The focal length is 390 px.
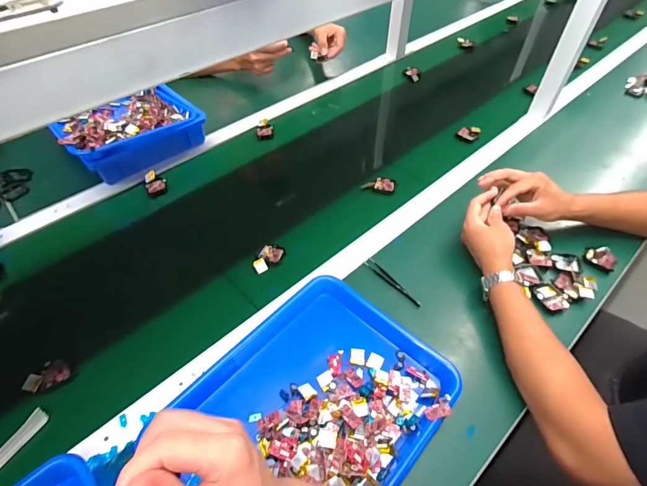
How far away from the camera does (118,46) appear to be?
25.9 centimetres

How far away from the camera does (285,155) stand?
129.3cm

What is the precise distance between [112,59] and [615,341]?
0.919 meters

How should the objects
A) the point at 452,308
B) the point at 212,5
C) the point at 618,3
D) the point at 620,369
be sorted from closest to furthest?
the point at 212,5 → the point at 452,308 → the point at 620,369 → the point at 618,3

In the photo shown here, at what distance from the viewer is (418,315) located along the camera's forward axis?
56.5cm

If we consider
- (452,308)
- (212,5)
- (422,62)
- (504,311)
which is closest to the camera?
(212,5)

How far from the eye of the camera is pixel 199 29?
0.943 ft

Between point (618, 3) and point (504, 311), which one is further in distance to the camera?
point (618, 3)

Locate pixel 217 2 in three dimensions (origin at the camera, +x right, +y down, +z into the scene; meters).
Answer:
(-0.078, -0.177, 0.285)

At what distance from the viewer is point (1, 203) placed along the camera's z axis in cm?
73.5

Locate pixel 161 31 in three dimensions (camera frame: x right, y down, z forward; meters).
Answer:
(-0.114, -0.149, 0.273)

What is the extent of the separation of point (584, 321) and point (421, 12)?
1.469 metres

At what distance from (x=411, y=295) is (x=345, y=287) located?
3.98 inches

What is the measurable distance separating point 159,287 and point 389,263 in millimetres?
557

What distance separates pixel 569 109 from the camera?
91.3cm

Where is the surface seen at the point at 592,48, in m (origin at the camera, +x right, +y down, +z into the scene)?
(0.768, -0.557, 1.105)

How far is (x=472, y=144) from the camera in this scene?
32.57 inches

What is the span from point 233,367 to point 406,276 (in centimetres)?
28.9

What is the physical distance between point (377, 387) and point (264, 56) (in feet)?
2.650

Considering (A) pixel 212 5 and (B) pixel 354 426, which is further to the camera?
(B) pixel 354 426

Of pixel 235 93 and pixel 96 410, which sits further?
pixel 235 93

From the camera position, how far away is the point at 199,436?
240 millimetres

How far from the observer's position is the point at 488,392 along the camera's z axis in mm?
495
